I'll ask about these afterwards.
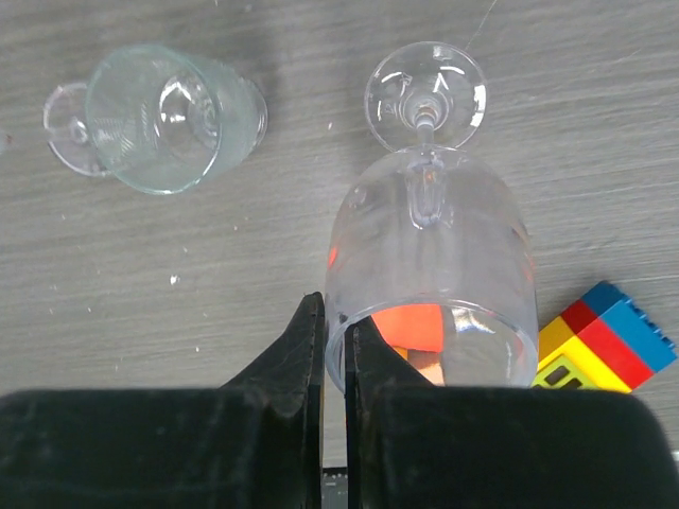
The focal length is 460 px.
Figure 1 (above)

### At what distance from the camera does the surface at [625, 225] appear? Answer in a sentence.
The camera is separated from the surface at [625, 225] by 32 cm.

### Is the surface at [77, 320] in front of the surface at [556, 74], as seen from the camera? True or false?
false

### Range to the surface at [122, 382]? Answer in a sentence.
The distance between the lens and the surface at [122, 382] is 40 cm.

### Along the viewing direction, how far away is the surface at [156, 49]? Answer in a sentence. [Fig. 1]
The surface at [156, 49] has a depth from the camera of 20 cm.

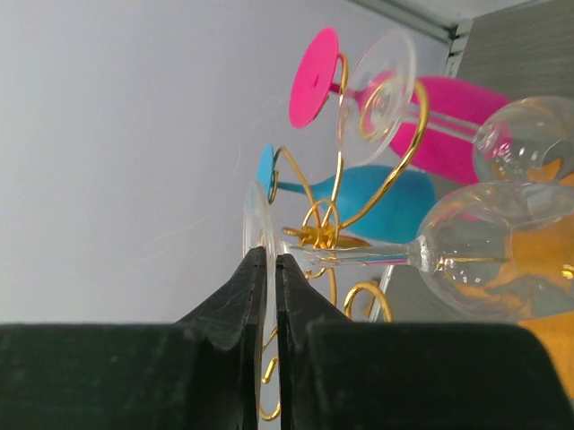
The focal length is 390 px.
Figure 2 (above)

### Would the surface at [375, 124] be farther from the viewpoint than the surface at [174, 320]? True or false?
false

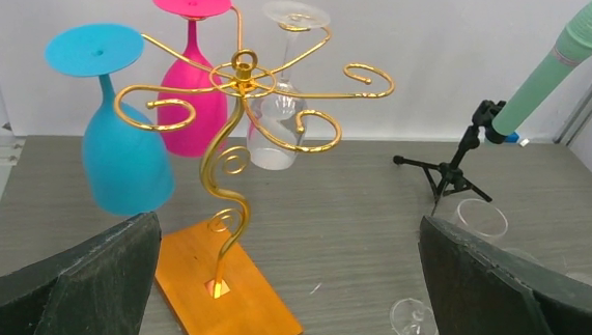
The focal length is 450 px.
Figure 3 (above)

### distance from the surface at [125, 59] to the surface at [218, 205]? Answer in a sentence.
Going straight from the surface at [125, 59] to the surface at [218, 205] covers 37 cm.

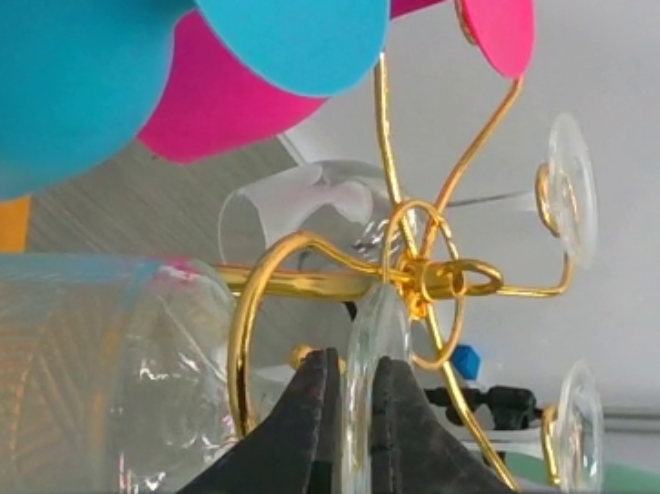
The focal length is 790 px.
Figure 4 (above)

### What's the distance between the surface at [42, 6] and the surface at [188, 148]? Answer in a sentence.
The direct distance between the surface at [42, 6] and the surface at [188, 148] works out to 13 cm.

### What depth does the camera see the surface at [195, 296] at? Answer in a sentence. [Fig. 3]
The distance from the camera to the surface at [195, 296] is 55 cm.

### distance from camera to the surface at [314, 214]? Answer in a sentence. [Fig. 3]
The camera depth at the surface at [314, 214] is 72 cm.

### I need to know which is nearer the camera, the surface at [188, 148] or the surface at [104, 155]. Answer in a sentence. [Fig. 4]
Between the surface at [188, 148] and the surface at [104, 155], the one more in the foreground is the surface at [104, 155].

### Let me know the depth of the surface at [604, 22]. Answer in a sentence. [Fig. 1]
The surface at [604, 22] has a depth from the camera of 28 cm.

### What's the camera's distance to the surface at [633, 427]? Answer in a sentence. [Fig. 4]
The distance between the lens and the surface at [633, 427] is 104 cm.

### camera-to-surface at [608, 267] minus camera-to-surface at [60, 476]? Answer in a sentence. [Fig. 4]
The surface at [608, 267] sits deeper in the scene than the surface at [60, 476], by 66 cm.

